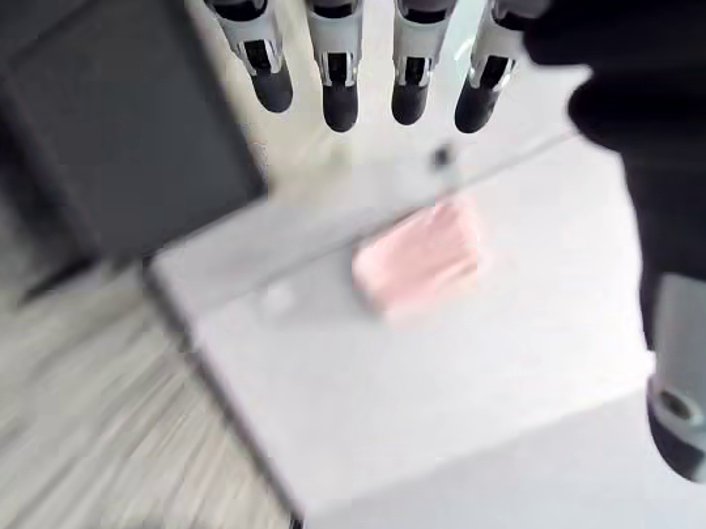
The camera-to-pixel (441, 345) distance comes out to 44.4in.
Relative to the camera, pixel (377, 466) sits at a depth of 47.8in.
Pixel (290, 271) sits 44.2in from the camera.
